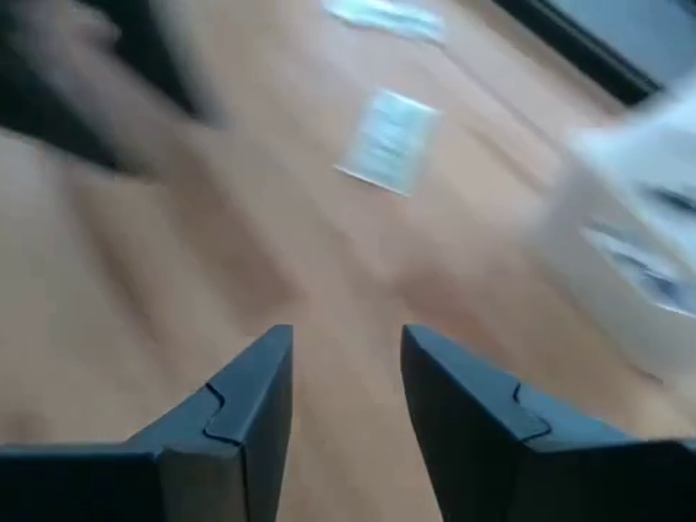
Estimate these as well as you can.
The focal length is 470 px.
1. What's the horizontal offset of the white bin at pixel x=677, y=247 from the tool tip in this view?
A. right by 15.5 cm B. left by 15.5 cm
A
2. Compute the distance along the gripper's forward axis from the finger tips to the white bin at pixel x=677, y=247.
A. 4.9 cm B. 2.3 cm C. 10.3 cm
C
